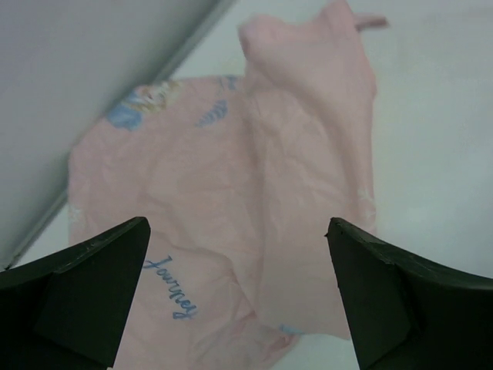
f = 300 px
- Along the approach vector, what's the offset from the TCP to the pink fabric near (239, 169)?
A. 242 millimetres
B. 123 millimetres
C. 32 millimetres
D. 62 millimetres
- A. 242 millimetres
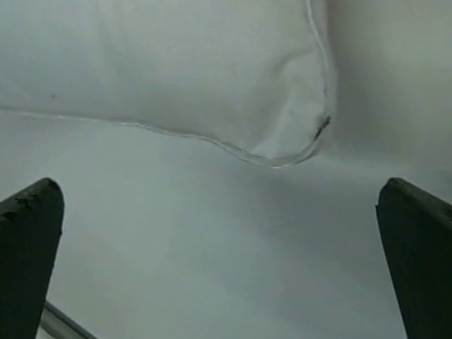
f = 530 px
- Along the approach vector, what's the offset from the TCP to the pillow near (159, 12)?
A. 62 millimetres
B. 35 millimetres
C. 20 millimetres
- A. 62 millimetres
